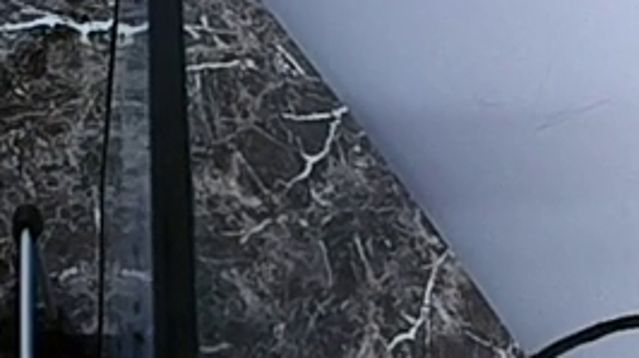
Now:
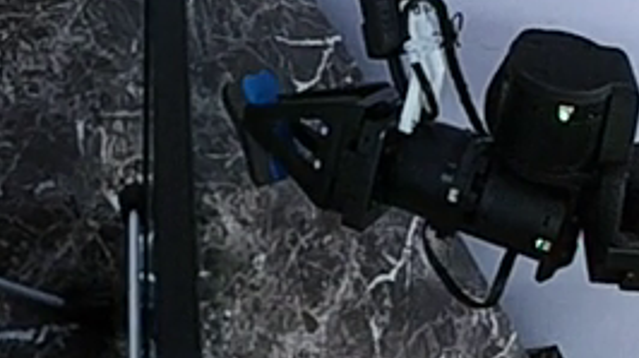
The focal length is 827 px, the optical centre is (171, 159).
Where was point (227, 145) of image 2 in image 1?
[241, 222]
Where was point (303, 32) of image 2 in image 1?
[310, 107]
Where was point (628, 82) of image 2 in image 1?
moved
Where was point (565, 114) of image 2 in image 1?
moved
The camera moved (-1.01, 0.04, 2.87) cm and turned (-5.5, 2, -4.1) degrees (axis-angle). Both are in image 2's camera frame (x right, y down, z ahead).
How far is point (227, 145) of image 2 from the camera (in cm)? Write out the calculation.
Same point in image 1: (241, 222)
Lens distortion: small
With the camera's turn undone = (241, 222) rotated by (5.5, -2, 4.1) degrees = (210, 146)
Parallax in x = 210 - 227 = -17 px
Pixels from centre = 210 - 171 = 39 px
Depth = (focal length * move right - pixels from centre * move ahead) / parallax = (827 * (-1.01) - 39 * 2.87) / (-17) = (-835.27 - 111.93) / (-17) = -947.2 / (-17) = 55.7 cm
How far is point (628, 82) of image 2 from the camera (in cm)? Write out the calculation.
Same point in image 1: it moved, so can't triangulate
Depth by eye ≈ 36.7 cm
